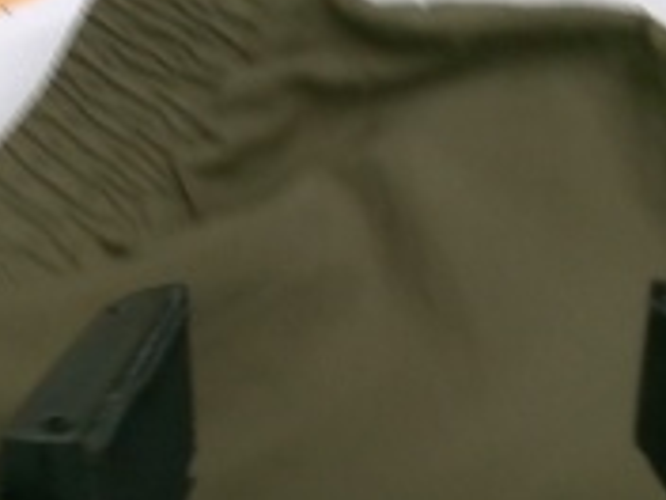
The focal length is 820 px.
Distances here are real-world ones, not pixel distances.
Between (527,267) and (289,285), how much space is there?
7.0 centimetres

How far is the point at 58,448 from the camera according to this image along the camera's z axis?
0.222 feet

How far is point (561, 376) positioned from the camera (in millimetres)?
223

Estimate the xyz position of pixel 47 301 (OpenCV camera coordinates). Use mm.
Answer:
(-77, 14, 222)

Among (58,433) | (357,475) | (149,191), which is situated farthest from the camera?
(149,191)

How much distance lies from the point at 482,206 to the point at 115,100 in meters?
0.119

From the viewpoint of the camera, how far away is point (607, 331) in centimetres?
23.3

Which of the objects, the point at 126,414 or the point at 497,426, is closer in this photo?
the point at 126,414

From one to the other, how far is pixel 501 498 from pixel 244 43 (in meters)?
0.161

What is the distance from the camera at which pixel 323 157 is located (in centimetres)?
25.6

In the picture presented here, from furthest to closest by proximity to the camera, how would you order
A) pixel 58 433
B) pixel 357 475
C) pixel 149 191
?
pixel 149 191 > pixel 357 475 > pixel 58 433

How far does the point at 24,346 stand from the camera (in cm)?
21.3

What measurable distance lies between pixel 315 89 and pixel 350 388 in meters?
0.100

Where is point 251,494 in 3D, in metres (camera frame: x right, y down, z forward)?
(-0.020, 0.060, 0.199)

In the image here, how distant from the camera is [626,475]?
206mm

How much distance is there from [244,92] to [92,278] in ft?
0.250

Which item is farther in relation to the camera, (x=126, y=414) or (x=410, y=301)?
(x=410, y=301)

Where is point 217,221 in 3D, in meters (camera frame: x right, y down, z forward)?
(-0.034, -0.008, 0.240)

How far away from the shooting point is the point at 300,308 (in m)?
0.228

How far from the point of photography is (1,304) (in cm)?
21.9

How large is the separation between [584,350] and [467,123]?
82 millimetres

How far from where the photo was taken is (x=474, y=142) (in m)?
0.261

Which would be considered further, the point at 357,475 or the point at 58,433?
the point at 357,475
